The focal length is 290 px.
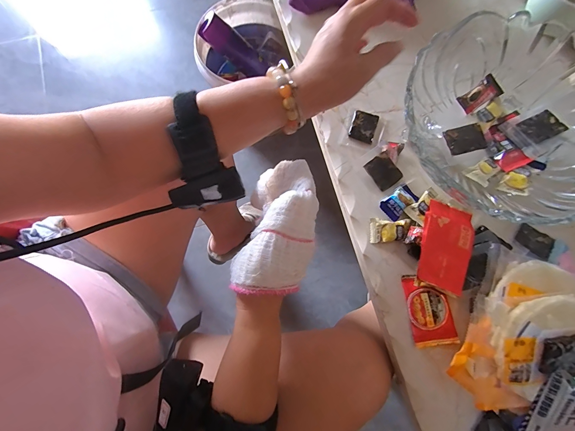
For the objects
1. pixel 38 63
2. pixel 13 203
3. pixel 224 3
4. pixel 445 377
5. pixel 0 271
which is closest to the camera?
pixel 0 271

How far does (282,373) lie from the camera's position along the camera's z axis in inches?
12.07

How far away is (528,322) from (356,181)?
220 millimetres

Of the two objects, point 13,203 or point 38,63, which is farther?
point 38,63

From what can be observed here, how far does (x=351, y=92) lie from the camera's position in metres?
0.26

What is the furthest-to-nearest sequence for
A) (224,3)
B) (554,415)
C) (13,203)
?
(224,3)
(554,415)
(13,203)

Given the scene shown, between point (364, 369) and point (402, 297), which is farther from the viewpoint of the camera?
point (402, 297)

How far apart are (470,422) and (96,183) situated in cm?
44.7

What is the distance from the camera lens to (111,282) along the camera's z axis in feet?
1.13

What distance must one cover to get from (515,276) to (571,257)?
13.7 centimetres

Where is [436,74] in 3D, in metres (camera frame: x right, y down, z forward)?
(0.183, -0.174, 0.354)

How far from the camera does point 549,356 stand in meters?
0.26

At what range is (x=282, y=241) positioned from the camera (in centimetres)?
23.4

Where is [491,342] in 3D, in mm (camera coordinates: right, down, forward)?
(195, 122, 275)

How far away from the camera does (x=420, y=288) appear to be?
33.5cm

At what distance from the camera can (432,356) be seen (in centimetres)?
32.3

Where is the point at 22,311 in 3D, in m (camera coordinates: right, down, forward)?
(-0.151, 0.055, 0.164)

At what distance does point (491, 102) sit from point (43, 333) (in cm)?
47.9

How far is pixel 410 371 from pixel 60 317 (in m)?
0.34

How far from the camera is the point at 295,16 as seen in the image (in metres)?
0.42

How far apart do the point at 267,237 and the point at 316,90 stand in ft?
0.45

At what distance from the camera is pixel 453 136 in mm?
342

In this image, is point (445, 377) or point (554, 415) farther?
point (445, 377)
